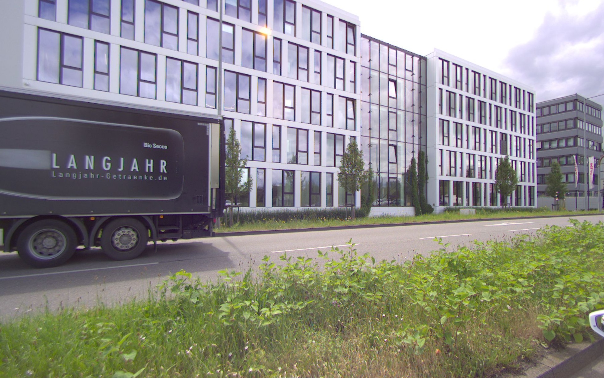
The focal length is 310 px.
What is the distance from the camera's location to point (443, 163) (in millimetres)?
37101

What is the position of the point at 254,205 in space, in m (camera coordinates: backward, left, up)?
(-24.43, 3.90, -1.07)

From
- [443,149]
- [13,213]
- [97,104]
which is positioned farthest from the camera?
[443,149]

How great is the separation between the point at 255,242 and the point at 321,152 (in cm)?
1957

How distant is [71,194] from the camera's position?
20.8ft

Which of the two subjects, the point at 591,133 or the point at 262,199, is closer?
the point at 262,199

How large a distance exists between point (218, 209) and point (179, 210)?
0.94 metres

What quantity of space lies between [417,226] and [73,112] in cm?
1260

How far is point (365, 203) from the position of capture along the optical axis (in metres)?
30.7

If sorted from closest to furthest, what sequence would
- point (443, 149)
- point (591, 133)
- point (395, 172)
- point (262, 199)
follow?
point (262, 199), point (395, 172), point (443, 149), point (591, 133)

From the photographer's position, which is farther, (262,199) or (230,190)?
(262,199)

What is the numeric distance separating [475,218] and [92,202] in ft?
60.9

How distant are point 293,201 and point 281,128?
6000mm

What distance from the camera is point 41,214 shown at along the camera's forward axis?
6.16 metres

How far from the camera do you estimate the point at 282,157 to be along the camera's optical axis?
2582cm

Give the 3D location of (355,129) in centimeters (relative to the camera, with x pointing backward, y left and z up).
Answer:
(-3001, -499, 578)

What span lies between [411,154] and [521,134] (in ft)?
78.4

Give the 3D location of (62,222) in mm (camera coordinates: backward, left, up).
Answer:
(-6877, 5366, -660)

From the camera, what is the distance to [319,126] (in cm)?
2784

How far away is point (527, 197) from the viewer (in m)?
48.4

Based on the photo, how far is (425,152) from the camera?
1468 inches

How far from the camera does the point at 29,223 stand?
6.58 meters
